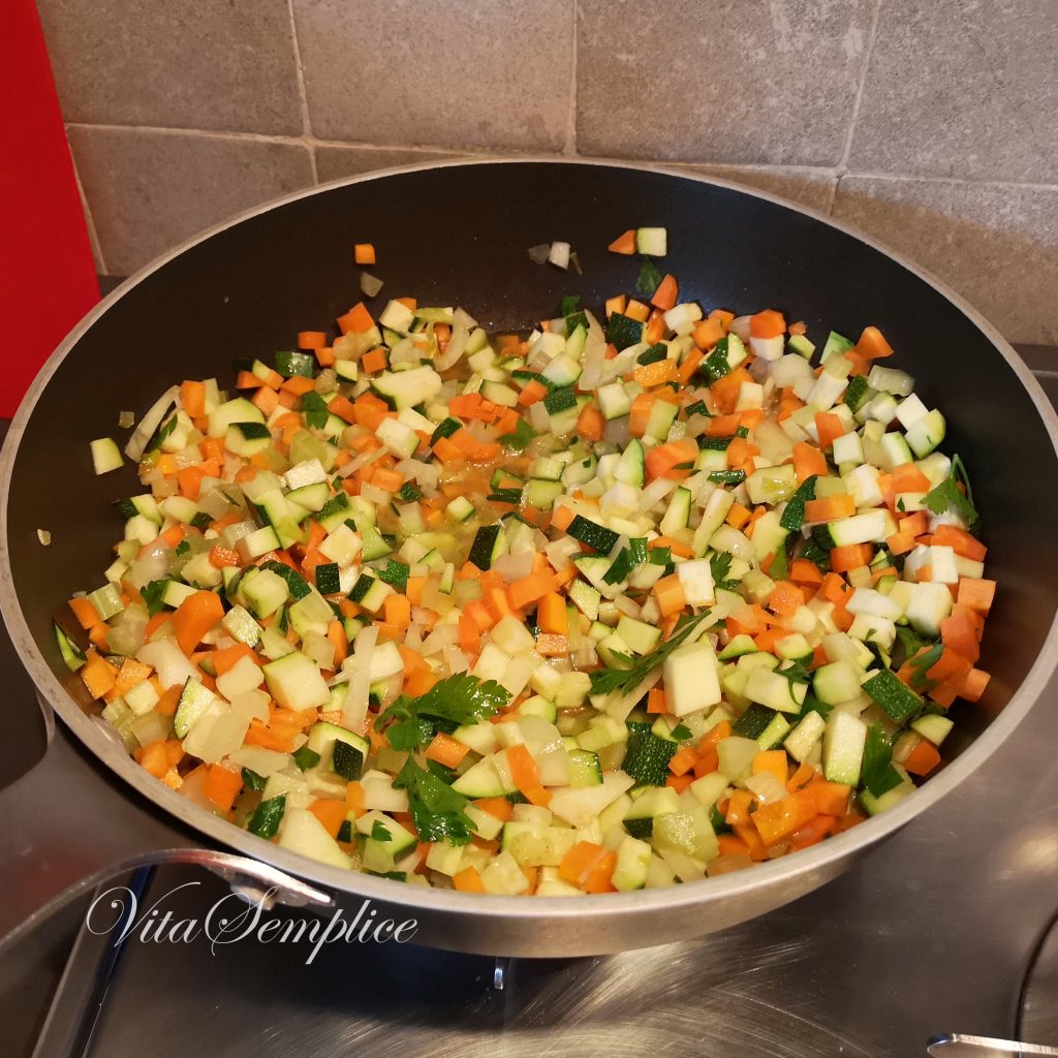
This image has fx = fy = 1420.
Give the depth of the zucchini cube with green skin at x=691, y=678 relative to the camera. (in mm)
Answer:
I'd estimate 350 millimetres.
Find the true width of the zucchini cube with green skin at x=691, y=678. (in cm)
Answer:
Looks like 1.4 centimetres.
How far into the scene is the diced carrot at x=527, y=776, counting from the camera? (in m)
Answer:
0.340 metres from the camera.
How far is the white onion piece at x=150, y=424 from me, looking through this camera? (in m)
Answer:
The camera is 0.403 metres from the white onion piece at x=150, y=424.
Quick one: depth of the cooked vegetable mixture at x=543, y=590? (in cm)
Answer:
Estimated at 37.3 centimetres.
